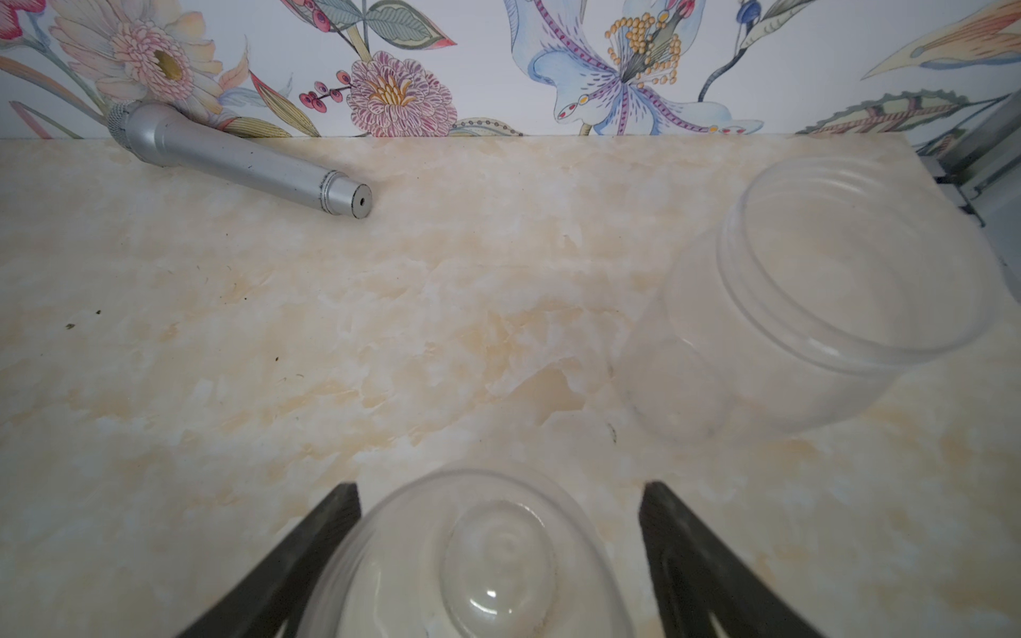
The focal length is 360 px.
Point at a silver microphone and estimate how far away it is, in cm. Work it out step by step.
Pixel: (150, 129)
Endpoints: (108, 115), (369, 213)
Size in the image = √((369 - 108)² + (213 - 115)²) = 279 px
Physical size ≈ 23.1 cm
Depth = focal length · physical size / size in the image = 360 · 23.1 / 279 = 29.8 cm
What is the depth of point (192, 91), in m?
0.30
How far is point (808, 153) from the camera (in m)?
0.28
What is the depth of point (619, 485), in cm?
18.6
